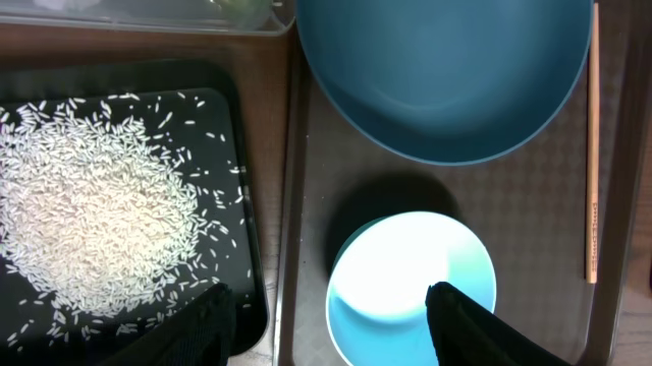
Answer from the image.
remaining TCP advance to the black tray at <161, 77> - 16 centimeters
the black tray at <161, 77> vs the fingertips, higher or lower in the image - higher
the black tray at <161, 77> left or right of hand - left
